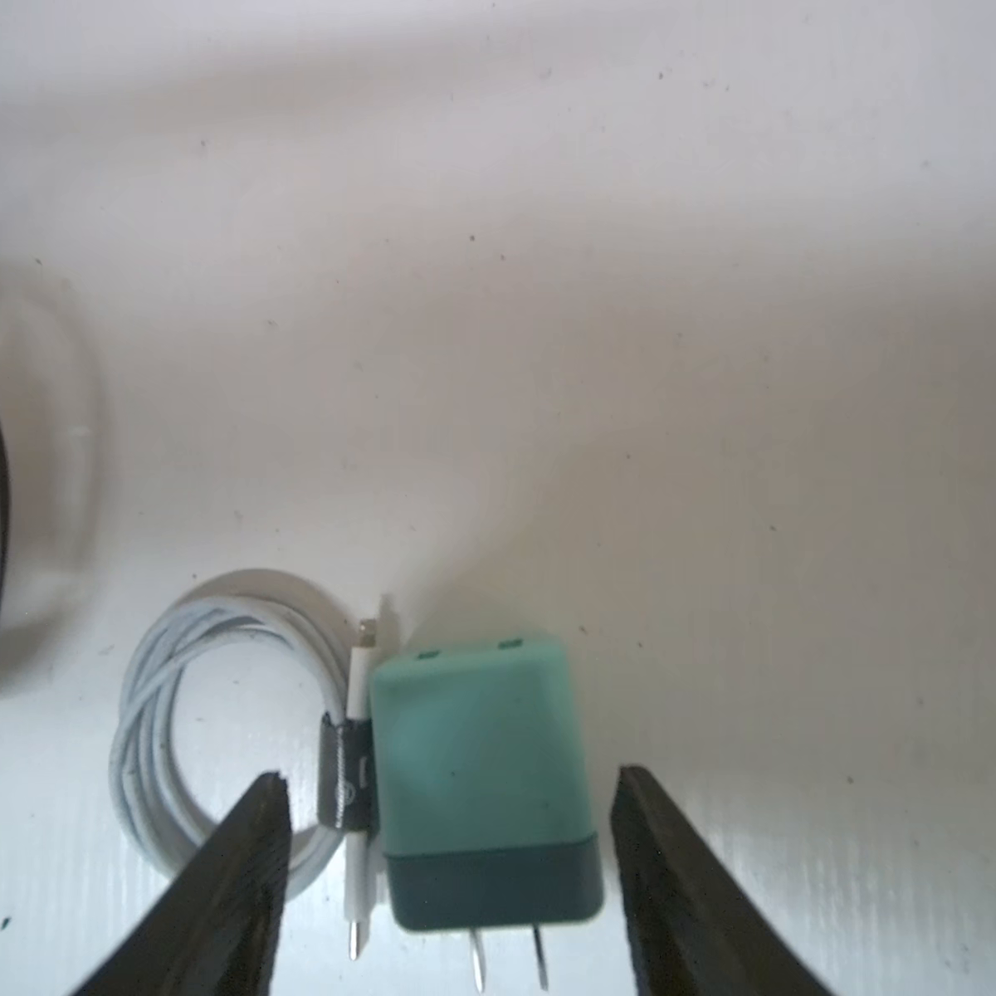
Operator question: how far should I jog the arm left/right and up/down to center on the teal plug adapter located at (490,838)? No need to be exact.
9 millimeters right and 10 millimeters down, roughly.
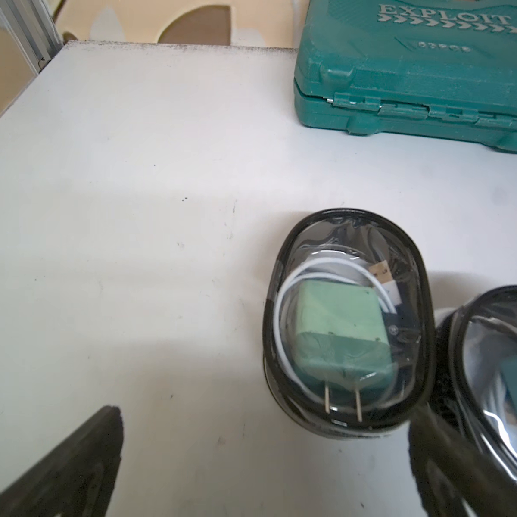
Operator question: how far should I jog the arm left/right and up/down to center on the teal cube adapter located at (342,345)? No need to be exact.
33 millimeters right and 2 millimeters up, roughly.
